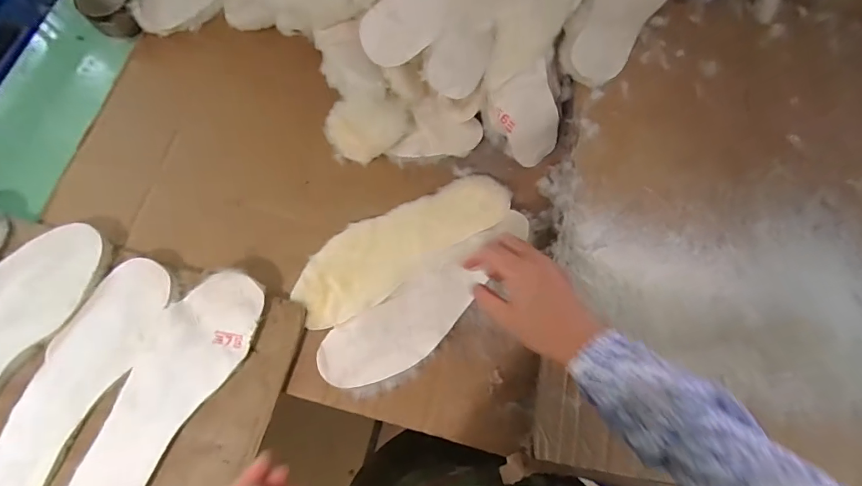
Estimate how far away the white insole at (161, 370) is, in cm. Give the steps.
Edge pixels: (240, 271), (116, 485)
Real span ≈ 25.5 cm
Apparent span = sqrt((240 - 116)^2 + (485 - 271)^2) = 247 px
Focal length ≈ 430 px
Depth = focal length * real span / apparent span = 430 * 25.5 / 247 = 44.4 cm
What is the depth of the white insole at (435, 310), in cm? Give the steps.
Edge pixels: (322, 378), (529, 235)
Real span ≈ 27.5 cm
Apparent span = sqrt((529 - 322)^2 + (378 - 235)^2) = 252 px
Depth = focal length * real span / apparent span = 430 * 27.5 / 252 = 46.9 cm
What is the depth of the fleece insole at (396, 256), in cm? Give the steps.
Edge pixels: (305, 325), (508, 189)
Real span ≈ 27.6 cm
Apparent span = sqrt((508 - 305)^2 + (325 - 189)^2) = 244 px
Depth = focal length * real span / apparent span = 430 * 27.6 / 244 = 48.6 cm
